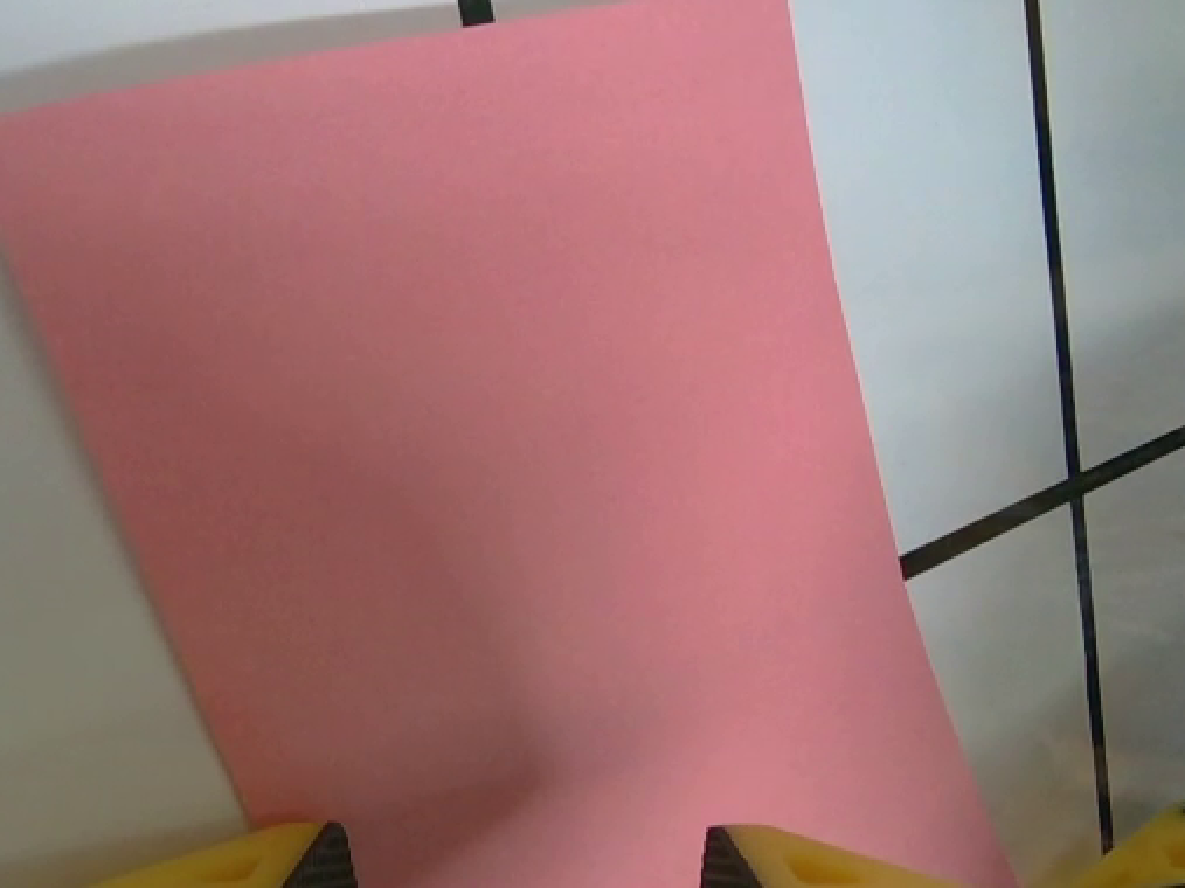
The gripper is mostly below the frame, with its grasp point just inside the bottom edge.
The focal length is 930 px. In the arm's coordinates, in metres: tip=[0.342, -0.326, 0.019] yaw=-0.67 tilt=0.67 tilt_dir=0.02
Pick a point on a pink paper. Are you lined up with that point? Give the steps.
Pink paper: at (445, 337)
Where the gripper would land if lowered straight down: (473, 831)
Gap right in the image ≈ -0.004 m
Gap up in the image ≈ 0.055 m
Image right, in the arm's axes = (cos(yaw), sin(yaw)) = (cos(-0.67), sin(-0.67)) = (0.784, -0.621)
Image up, in the arm's axes = (-sin(yaw), cos(yaw)) = (0.621, 0.784)
Move = gap right · image right + gap up · image up = -0.004 · (0.784, -0.621) + 0.055 · (0.621, 0.784) = (0.031, 0.046) m
New position = tip + move = (0.342, -0.326) + (0.031, 0.046) = (0.373, -0.280) m
Distance to move = √(0.031² + 0.046²) = 0.055 m
Lined up (within 0.02 m)? 0.055 ≥ 0.02, so no
